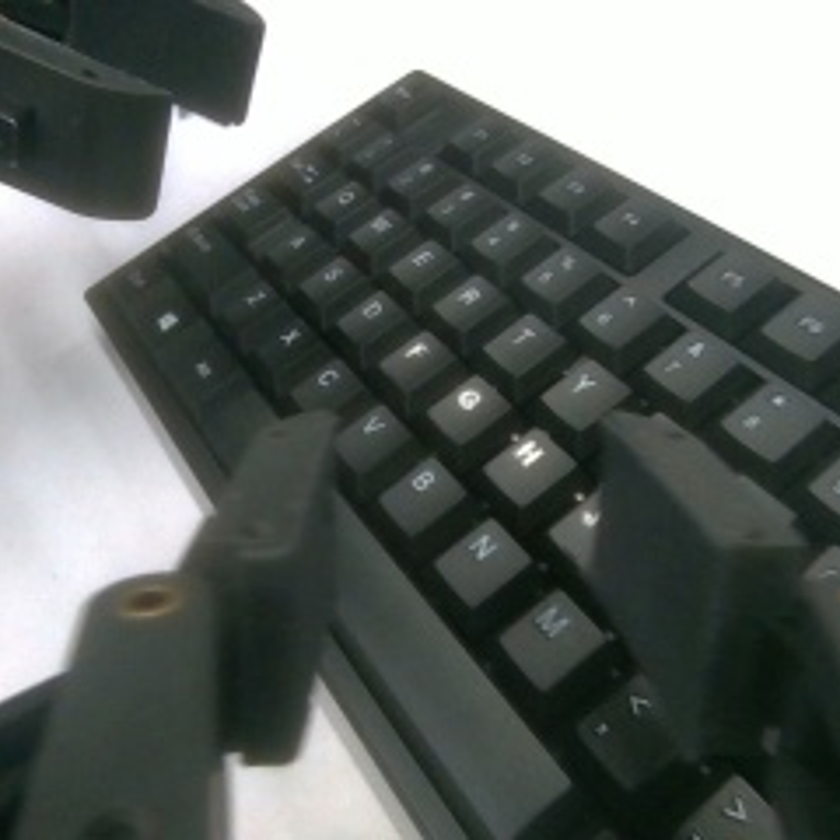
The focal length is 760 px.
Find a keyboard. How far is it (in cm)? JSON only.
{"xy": [442, 285], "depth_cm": 18.3}
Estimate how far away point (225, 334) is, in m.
0.20
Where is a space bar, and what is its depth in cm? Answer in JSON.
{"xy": [488, 761], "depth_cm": 11.9}
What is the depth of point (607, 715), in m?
0.12
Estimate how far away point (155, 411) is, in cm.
19.0
